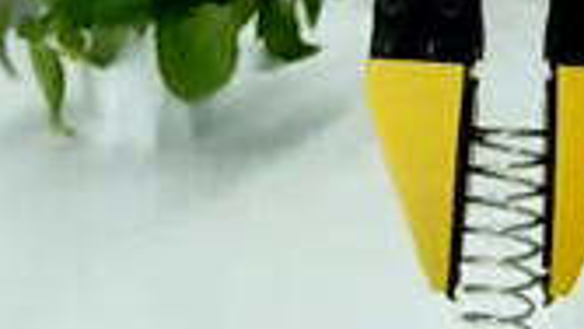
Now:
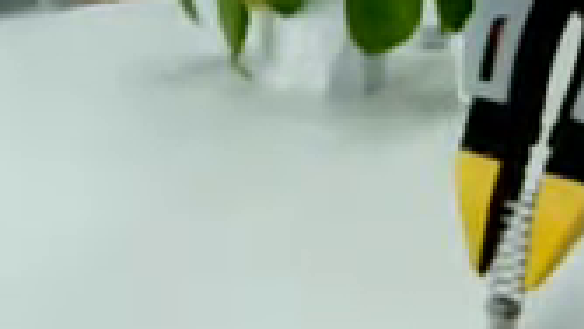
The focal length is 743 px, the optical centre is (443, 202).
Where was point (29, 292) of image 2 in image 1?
out of view
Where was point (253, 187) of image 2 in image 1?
[74, 276]
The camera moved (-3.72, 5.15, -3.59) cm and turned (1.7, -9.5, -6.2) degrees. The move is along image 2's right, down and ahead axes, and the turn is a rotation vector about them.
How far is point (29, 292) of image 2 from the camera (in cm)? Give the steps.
Match in image 1: out of view, so can't triangulate
Estimated depth ~ 35.9 cm
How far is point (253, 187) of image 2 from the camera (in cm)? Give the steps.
Match in image 1: (74, 276)
Lens distortion: too large to triangulate
Estimated depth ~ 52.2 cm
